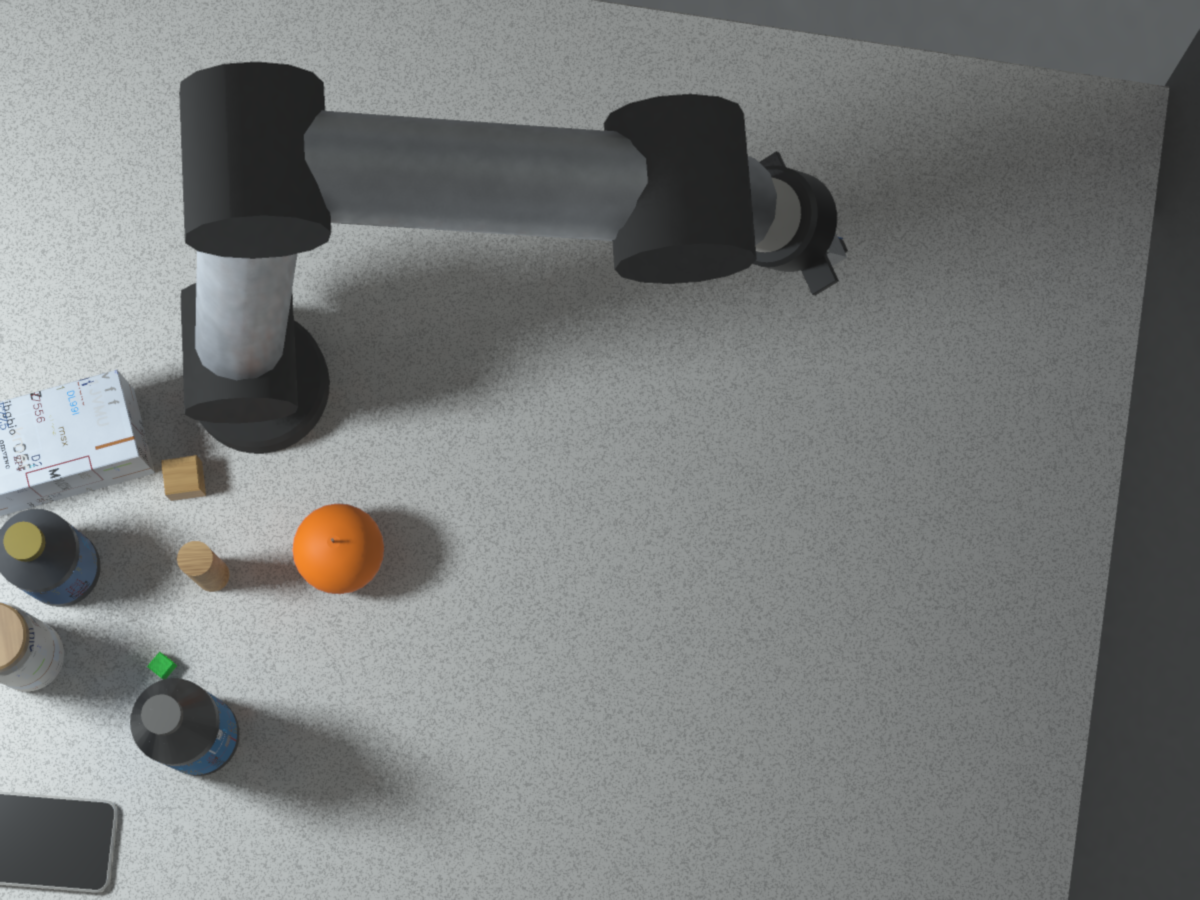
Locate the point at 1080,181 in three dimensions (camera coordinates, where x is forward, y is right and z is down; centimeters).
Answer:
(216.0, 41.6, -23.3)

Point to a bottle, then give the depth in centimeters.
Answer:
(48, 558), 198.3 centimeters

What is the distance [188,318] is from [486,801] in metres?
0.464

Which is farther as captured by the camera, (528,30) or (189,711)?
(528,30)

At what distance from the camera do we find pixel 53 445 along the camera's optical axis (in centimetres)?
204.6

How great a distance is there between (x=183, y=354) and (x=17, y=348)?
0.223m

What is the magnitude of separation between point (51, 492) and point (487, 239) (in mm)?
427

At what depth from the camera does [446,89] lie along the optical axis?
2182 millimetres

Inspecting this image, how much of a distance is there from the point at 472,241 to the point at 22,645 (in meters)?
0.518

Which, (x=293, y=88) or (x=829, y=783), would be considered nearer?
(x=293, y=88)

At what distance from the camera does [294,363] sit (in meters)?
2.001

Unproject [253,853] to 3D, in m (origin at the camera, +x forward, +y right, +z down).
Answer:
(2.049, -0.285, 0.332)

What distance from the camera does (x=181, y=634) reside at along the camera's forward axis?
208.7 centimetres

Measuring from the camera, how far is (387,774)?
2061mm

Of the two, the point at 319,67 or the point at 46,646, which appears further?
the point at 319,67

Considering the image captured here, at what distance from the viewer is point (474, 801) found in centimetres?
205.6

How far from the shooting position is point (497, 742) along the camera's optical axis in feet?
6.778

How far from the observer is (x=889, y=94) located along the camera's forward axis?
2177 mm
